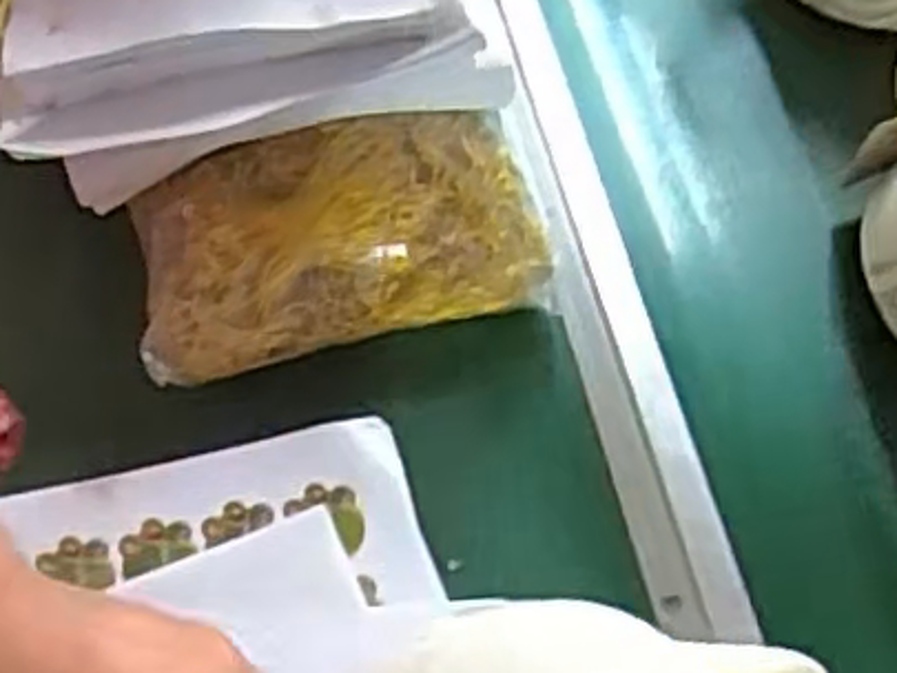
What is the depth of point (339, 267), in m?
0.57
